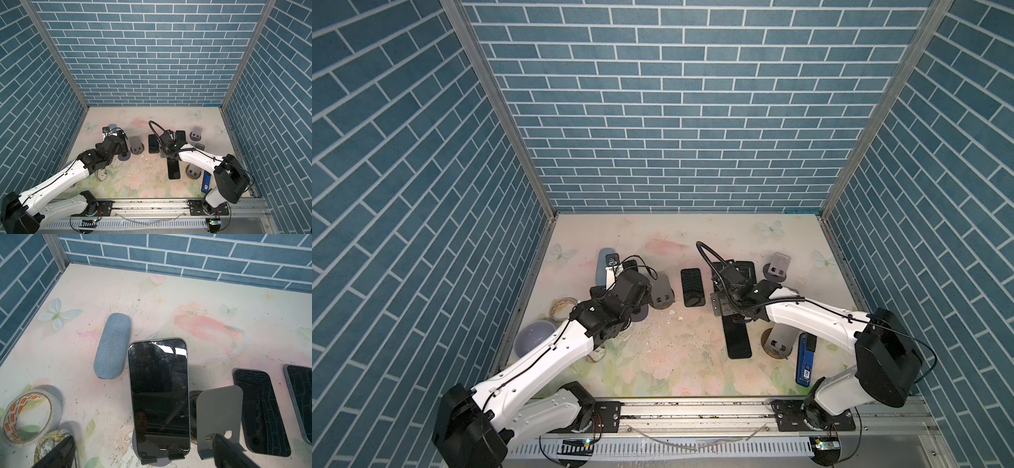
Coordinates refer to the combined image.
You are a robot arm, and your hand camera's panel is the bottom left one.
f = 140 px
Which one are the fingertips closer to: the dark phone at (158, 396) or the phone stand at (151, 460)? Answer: dark phone
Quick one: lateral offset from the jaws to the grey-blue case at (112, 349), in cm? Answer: 6.1 to the left
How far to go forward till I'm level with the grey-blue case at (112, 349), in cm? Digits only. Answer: 21.8
